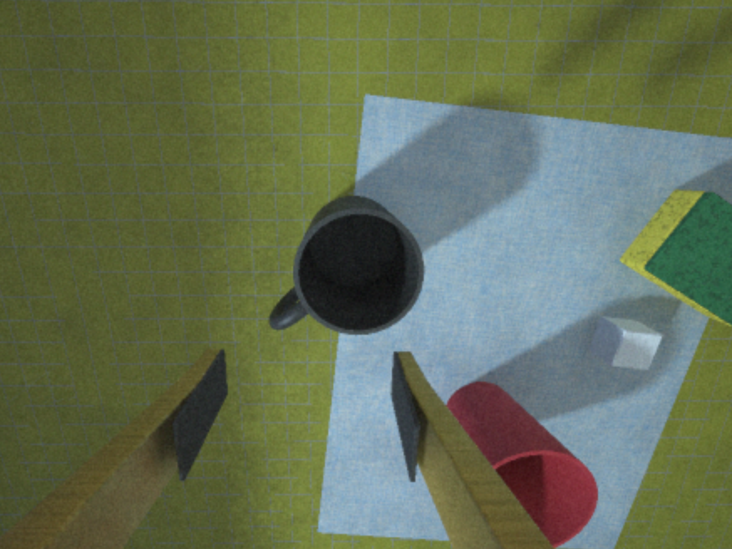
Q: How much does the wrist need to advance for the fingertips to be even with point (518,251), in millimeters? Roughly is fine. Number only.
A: 176
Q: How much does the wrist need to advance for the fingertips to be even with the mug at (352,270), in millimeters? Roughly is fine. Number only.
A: 172
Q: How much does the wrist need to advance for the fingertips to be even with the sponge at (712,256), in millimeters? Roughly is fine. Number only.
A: 143
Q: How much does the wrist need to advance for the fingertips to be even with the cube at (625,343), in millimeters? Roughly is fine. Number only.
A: 145
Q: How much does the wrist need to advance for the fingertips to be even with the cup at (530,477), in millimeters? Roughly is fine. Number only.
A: 120
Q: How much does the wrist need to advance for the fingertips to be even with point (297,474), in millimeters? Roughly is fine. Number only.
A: 176
